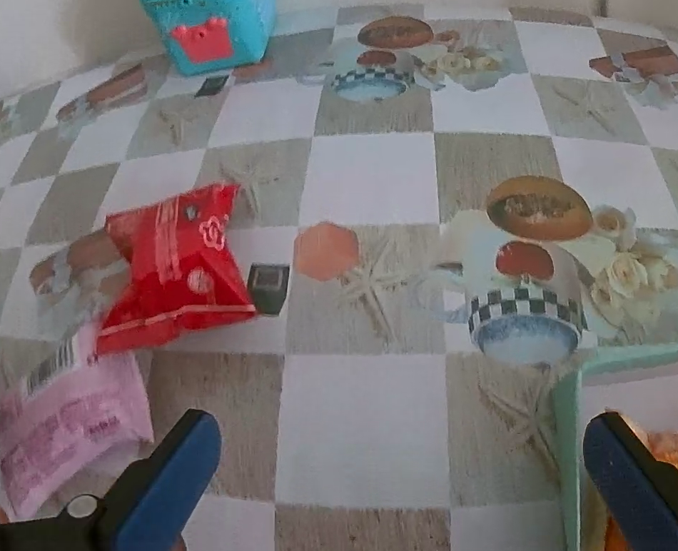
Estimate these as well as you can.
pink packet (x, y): (70,432)
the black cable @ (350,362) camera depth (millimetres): not in frame
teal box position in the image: (209,11)
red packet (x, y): (177,271)
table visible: true
